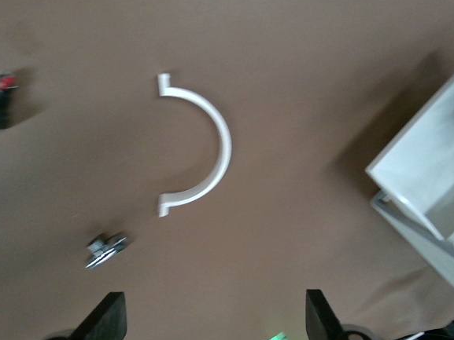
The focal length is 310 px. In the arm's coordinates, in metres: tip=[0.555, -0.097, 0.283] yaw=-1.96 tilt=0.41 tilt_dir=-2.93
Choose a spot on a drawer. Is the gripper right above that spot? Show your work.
Drawer: at (431, 179)
Where the gripper would land: (177, 144)
Gap right in the picture ≈ 0.367 m
Gap up in the picture ≈ -0.066 m
Picture right, in the arm's axes = (cos(yaw), sin(yaw)) = (cos(-1.96), sin(-1.96)) = (-0.379, -0.925)
Picture up, in the arm's axes = (-sin(yaw), cos(yaw)) = (0.925, -0.379)
Move = gap right · picture right + gap up · picture up = 0.367 · (-0.379, -0.925) + (-0.066) · (0.925, -0.379) = (-0.200, -0.314) m
Target = tip + move = (0.555, -0.097) + (-0.200, -0.314) = (0.355, -0.411) m
Length of the move = √((-0.200)² + (-0.314)²) = 0.372 m
Lined up (within 0.02 m)? 0.372 ≥ 0.02, so no
